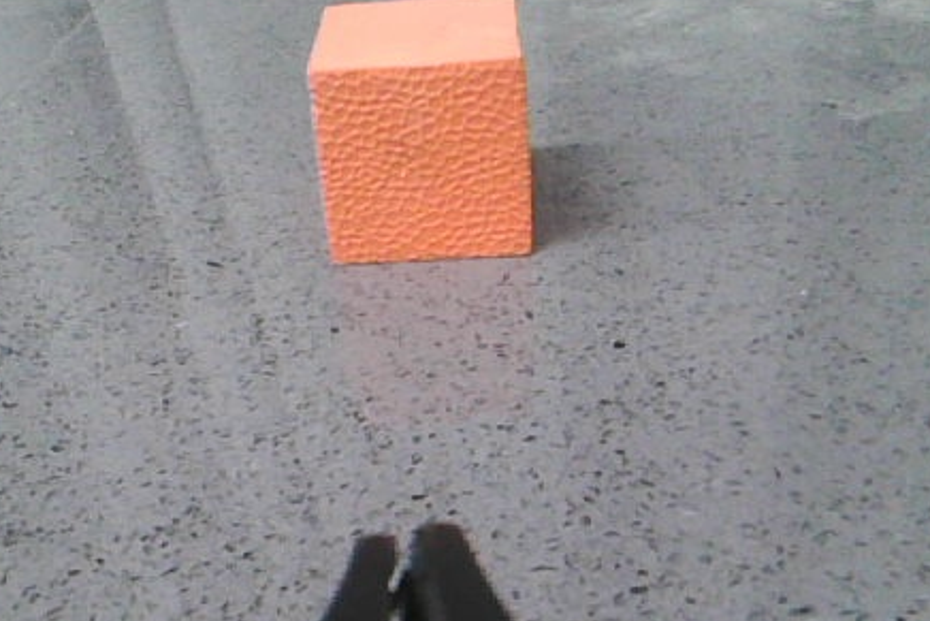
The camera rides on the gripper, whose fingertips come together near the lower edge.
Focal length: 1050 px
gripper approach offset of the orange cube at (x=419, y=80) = 19 cm
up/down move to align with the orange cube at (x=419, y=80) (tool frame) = up: 3 cm
